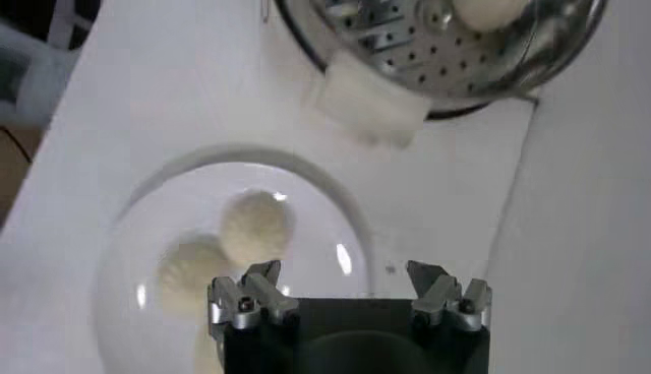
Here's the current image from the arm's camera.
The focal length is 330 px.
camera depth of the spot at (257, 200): 401mm
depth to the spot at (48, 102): 804mm
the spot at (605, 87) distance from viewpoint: 530mm
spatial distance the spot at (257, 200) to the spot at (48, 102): 756mm
